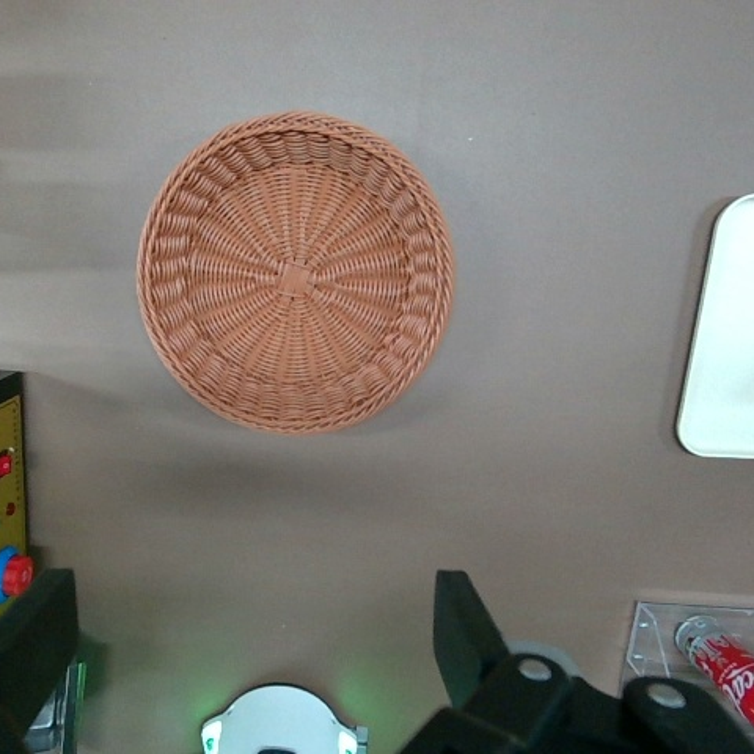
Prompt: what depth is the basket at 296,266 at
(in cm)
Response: approximately 60 centimeters

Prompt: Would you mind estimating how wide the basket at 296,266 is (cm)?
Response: approximately 29 centimeters

